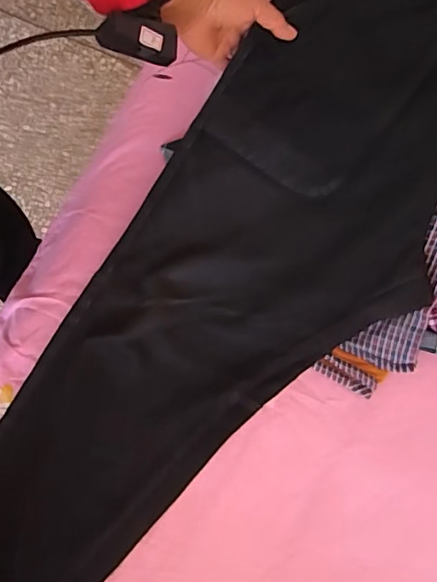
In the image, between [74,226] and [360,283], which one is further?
[74,226]

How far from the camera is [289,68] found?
0.534 meters

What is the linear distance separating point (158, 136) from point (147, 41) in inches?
9.55

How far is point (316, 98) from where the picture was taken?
0.539m

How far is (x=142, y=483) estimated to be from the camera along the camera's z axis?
0.597 metres

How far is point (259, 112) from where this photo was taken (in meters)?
0.553

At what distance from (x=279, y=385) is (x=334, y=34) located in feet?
1.310

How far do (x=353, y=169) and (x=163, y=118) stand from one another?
0.924 feet

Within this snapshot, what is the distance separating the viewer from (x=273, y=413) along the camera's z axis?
60.9 centimetres

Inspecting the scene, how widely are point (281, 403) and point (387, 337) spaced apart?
14.9cm

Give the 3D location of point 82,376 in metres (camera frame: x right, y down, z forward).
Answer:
(-0.161, 0.100, 0.611)

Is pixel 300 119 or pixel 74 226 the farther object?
pixel 74 226

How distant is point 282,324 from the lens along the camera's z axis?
0.584 metres

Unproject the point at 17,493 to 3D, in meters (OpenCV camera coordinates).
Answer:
(-0.229, 0.230, 0.593)

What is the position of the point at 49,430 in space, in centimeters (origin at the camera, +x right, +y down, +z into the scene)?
(-19.8, 16.3, 60.7)

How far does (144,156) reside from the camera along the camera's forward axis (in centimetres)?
66.9

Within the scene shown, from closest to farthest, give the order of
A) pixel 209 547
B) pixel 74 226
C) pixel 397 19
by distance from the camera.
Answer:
pixel 397 19, pixel 209 547, pixel 74 226

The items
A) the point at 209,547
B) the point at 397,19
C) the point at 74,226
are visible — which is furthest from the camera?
the point at 74,226

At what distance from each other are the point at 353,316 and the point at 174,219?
0.779 feet

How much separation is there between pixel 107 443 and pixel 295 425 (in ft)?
0.735

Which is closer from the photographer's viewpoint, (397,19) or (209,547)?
(397,19)

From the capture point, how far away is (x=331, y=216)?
556 mm

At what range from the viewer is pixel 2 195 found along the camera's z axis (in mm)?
794
